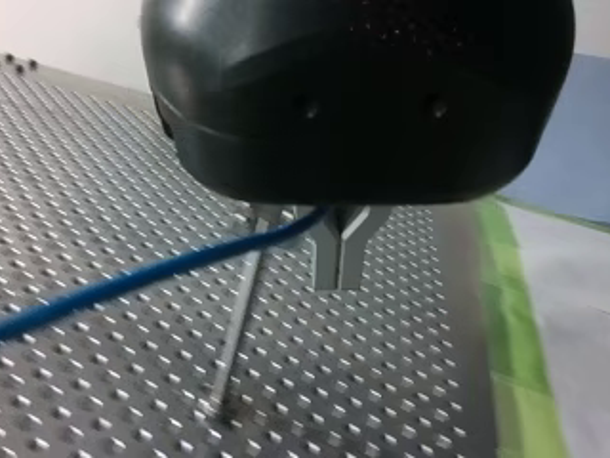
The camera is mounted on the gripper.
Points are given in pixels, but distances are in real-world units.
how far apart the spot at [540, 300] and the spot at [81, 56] Approx. 39.6 in
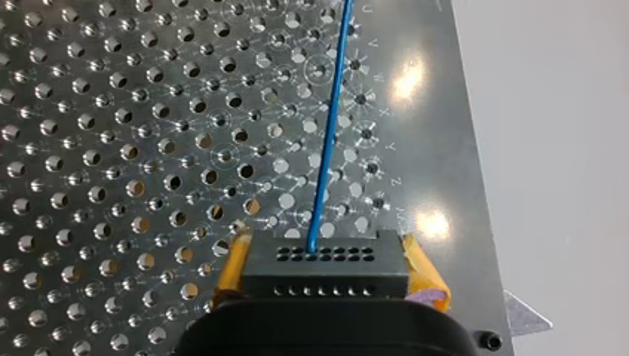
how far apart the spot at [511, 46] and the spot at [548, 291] Approx. 5.9 in
